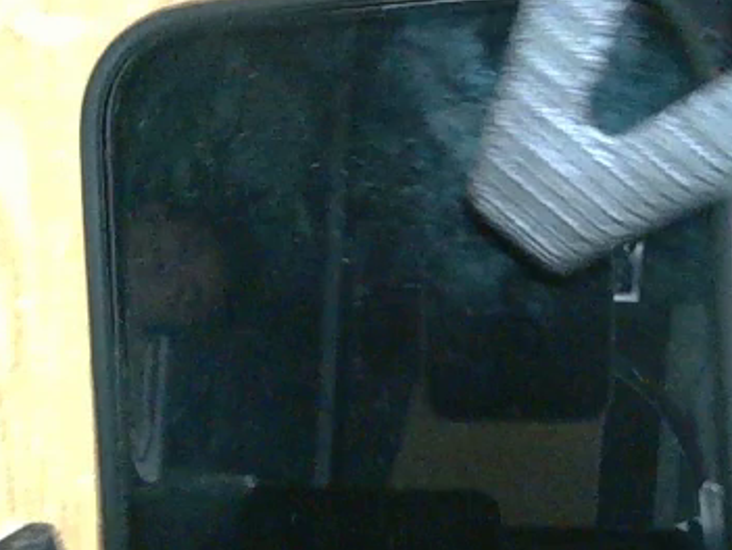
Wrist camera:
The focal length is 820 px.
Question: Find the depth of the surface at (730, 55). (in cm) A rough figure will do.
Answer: 36 cm

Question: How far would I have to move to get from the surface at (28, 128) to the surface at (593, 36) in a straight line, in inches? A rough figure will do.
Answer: 7 in

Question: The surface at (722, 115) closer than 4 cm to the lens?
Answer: no

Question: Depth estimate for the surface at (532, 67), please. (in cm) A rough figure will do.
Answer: 9 cm

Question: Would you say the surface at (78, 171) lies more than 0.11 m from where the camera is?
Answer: yes

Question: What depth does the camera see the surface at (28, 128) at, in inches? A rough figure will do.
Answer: 8 in

